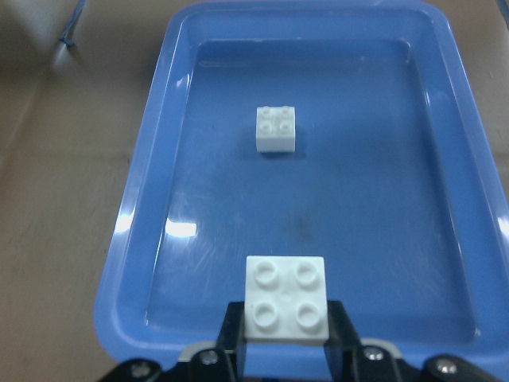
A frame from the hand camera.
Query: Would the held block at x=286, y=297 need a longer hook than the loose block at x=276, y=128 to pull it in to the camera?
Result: no
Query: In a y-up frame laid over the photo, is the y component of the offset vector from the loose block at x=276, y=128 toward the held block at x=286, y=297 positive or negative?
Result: negative
